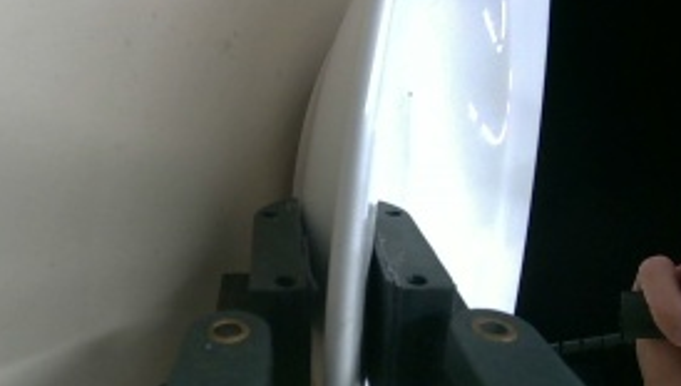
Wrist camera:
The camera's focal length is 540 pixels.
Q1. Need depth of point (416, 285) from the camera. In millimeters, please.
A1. Close to 74 mm.

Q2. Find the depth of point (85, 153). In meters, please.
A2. Around 0.077 m.

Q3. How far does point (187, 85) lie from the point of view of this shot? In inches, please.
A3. 3.8 in.

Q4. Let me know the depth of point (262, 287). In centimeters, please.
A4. Roughly 7.5 cm.

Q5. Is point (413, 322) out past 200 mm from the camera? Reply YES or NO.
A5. NO

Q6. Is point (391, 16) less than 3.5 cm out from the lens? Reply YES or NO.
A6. NO

